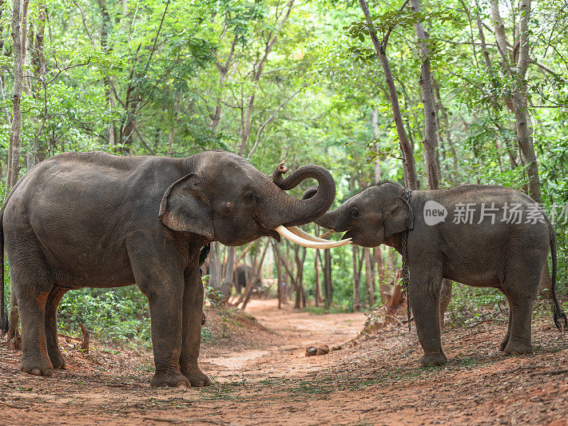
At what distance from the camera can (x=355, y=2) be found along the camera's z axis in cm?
1599

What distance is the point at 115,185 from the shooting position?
295 inches

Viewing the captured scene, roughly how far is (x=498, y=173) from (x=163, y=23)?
8.98m

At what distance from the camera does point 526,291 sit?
7.68m

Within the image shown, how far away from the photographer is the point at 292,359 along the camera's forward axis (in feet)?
41.1

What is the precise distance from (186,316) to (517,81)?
6.60 m

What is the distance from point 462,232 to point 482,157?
6149mm

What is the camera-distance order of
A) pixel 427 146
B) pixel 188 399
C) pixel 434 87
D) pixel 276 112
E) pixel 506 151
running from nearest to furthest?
pixel 188 399
pixel 427 146
pixel 506 151
pixel 434 87
pixel 276 112

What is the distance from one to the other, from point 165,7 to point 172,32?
747 millimetres

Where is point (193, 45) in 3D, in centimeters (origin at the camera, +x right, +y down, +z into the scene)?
(-225, -416, 1558)

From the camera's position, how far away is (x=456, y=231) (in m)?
7.92

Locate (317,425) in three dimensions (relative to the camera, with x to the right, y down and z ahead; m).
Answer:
(0.25, 1.60, 4.71)

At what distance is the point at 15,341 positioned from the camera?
28.7 ft

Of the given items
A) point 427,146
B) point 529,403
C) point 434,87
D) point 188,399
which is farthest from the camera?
point 434,87

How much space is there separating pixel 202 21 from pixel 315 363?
30.8 feet

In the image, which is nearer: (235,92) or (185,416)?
(185,416)

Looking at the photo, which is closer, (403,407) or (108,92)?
(403,407)

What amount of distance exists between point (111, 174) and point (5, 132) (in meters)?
4.34

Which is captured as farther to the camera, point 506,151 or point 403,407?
point 506,151

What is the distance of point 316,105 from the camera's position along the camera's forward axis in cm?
2429

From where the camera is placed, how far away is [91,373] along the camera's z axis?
327 inches

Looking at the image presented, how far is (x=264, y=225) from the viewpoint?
23.9 feet

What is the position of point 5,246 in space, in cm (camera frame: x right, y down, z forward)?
(-351, 42, 789)
